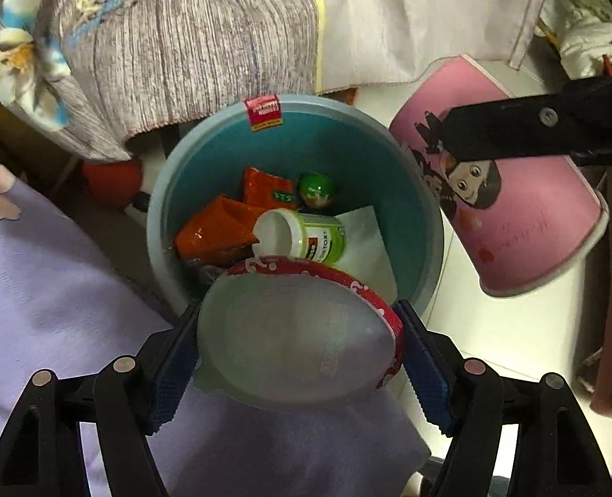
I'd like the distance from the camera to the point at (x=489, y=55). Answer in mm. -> 371 mm
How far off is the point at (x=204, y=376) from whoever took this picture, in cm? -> 9.5 cm
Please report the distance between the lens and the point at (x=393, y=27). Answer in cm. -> 31.0 cm
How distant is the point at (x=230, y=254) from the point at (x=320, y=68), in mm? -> 226 mm
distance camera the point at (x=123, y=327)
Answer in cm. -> 13.2 cm
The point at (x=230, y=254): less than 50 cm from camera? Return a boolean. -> true
